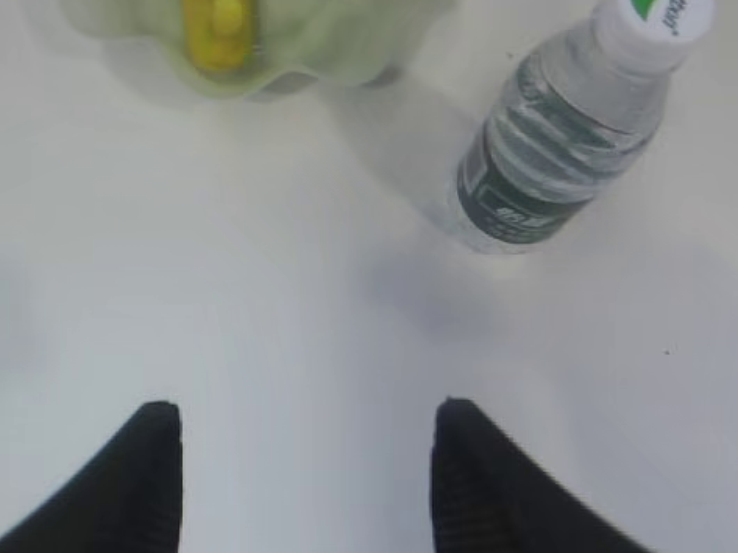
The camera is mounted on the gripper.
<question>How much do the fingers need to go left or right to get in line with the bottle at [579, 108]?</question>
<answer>Approximately 0.099 m right.</answer>
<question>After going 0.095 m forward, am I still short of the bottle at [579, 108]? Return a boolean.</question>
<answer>true</answer>
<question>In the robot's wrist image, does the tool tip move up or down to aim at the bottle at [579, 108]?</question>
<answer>Should be up.</answer>
